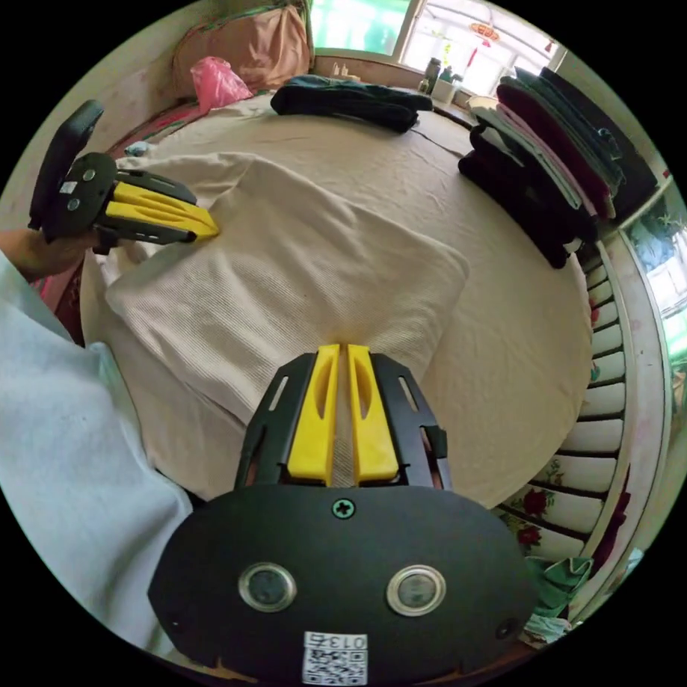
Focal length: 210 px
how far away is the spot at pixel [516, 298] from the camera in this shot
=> 11.2 inches
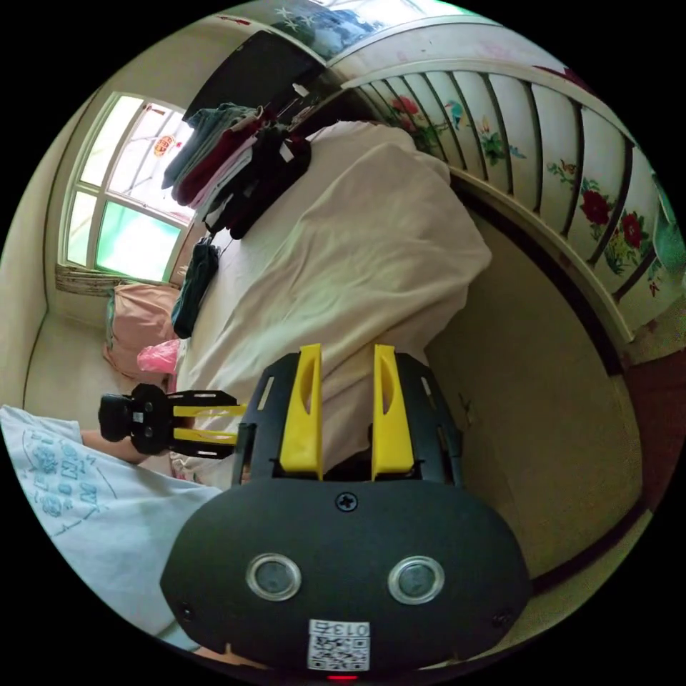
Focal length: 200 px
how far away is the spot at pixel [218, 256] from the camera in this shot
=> 34.8 inches
